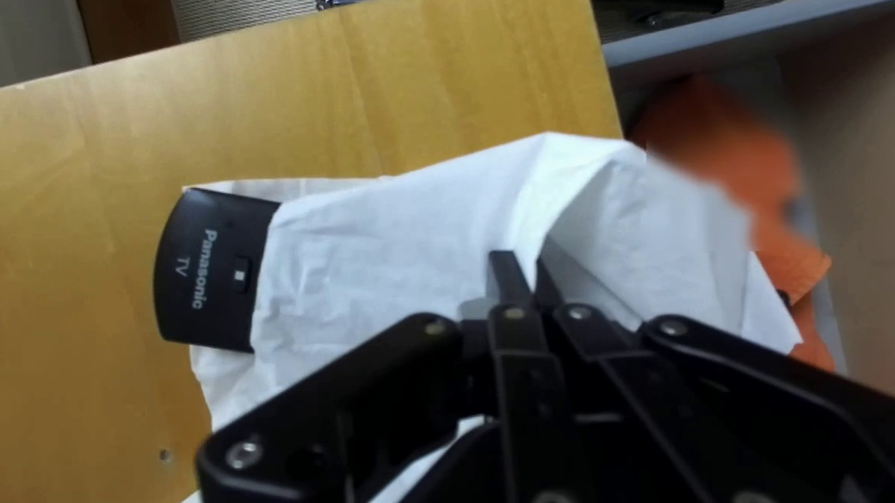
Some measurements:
(1) What distance is the Panasonic remote at pixel x=212, y=272 from the camera at?
Solution: Approx. 0.180 m.
(2) Sanity check: how long is the Panasonic remote at pixel x=212, y=272 really?
Solution: Approx. 0.050 m.
(3) Can you estimate how wide the Panasonic remote at pixel x=212, y=272 actually is?
Solution: Approx. 0.033 m.
